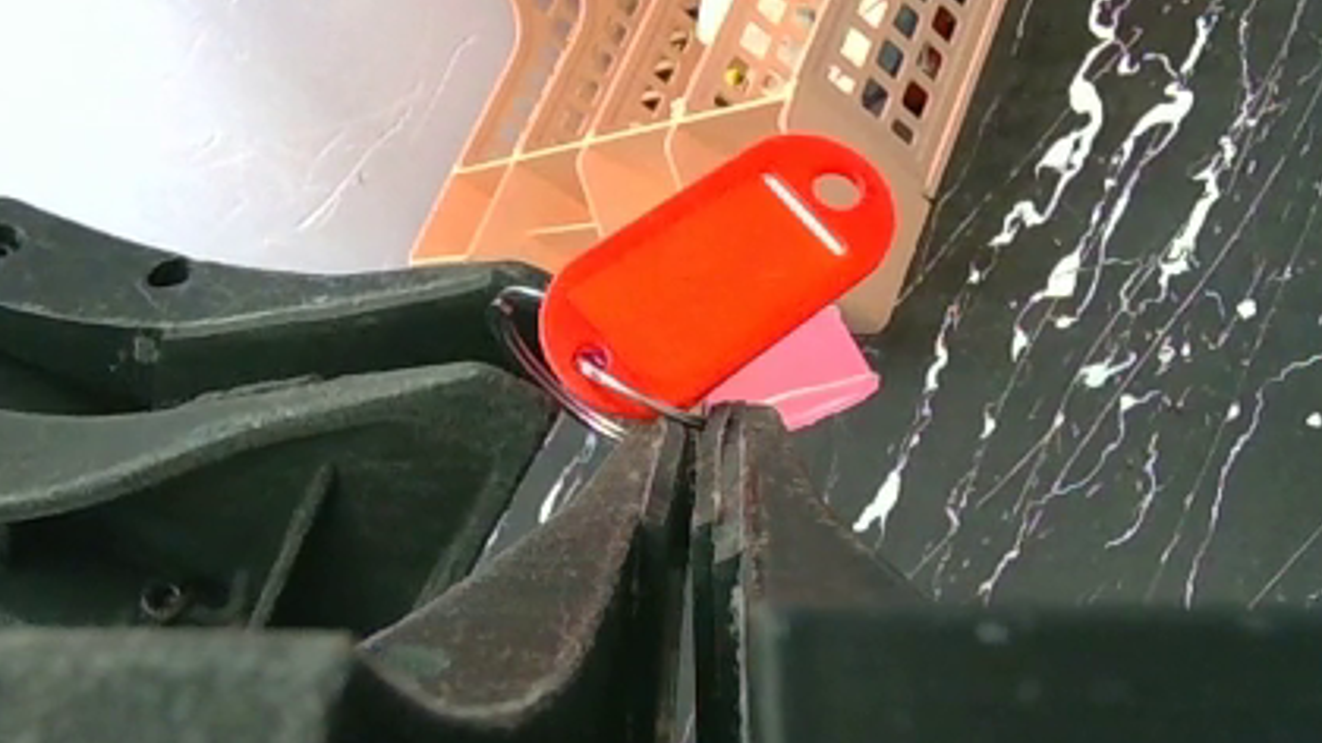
Question: In pixel coordinates where y counts downward from the top row, which of the red-headed key @ (775,234) or the pink tag @ (810,376) has the smaller y value?
Answer: The red-headed key.

Question: Treating the picture as a map oriented with south at the top, which is further south: the red-headed key @ (775,234) or the pink tag @ (810,376)?
Answer: The red-headed key.

